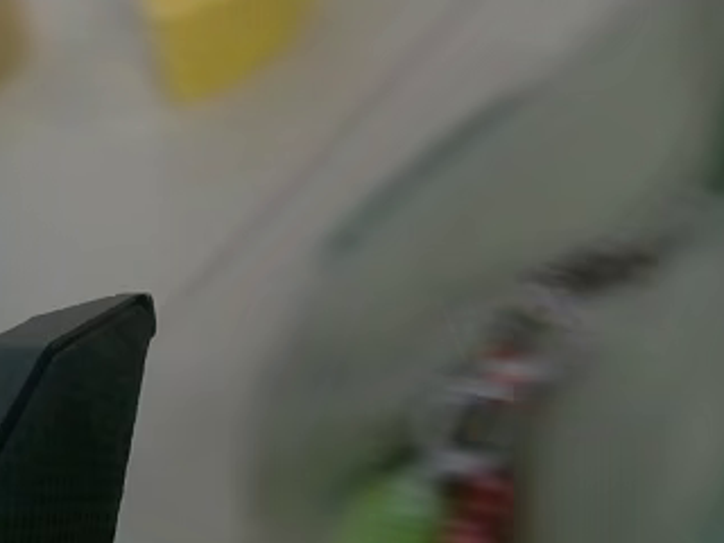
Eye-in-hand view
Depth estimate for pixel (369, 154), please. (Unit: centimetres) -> 38.5cm
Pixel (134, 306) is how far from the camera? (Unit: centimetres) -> 9.7cm
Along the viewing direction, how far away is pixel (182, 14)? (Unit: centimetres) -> 37.9cm
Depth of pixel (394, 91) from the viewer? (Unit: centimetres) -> 40.9cm
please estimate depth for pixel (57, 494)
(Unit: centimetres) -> 7.4cm
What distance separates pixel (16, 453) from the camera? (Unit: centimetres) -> 6.7cm
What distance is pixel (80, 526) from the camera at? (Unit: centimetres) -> 7.9cm
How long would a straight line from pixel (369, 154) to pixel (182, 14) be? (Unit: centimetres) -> 9.9cm
